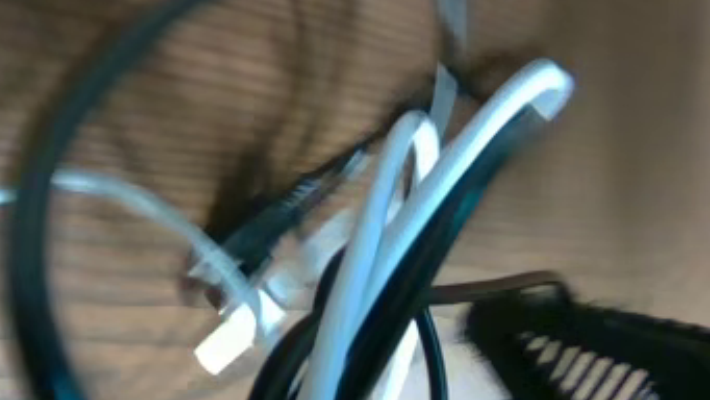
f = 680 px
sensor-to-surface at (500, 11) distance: 25.7 centimeters
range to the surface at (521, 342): 22.3 centimeters
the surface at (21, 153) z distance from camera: 14.5 centimeters
